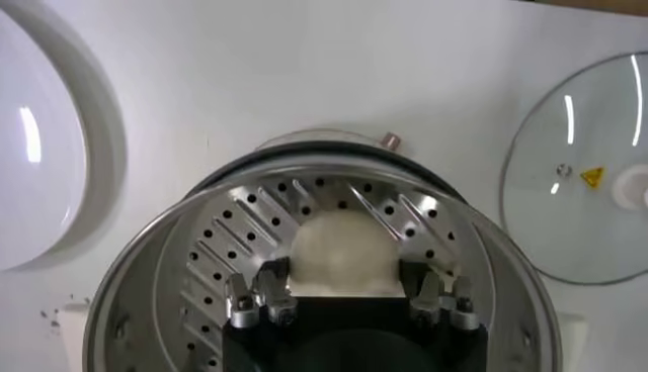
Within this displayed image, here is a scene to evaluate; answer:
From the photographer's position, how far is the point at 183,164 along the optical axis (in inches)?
15.29

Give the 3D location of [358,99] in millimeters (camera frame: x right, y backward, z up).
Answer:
(35, -375, 99)

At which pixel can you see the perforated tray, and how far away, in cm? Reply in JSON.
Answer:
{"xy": [228, 238], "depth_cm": 26.0}

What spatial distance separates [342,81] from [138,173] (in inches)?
10.31

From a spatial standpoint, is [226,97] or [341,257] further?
[226,97]

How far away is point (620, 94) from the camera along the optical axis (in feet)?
1.238

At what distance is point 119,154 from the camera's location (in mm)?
382

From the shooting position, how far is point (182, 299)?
27.5 cm

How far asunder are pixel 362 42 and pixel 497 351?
12.55 inches

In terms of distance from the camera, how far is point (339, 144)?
0.186 metres

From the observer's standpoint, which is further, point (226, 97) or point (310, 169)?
point (226, 97)

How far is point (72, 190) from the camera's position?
376mm

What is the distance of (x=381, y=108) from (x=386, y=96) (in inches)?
0.57

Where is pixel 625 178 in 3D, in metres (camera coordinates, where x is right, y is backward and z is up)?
(0.345, -0.381, 0.010)

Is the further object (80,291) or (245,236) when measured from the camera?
(80,291)

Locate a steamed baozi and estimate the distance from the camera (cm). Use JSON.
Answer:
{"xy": [344, 248], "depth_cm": 21.5}

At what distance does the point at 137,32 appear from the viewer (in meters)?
0.348

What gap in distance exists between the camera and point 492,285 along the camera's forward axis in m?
0.262

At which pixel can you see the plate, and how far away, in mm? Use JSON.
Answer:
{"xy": [30, 152], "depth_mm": 371}

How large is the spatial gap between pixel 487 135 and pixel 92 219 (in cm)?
48.8
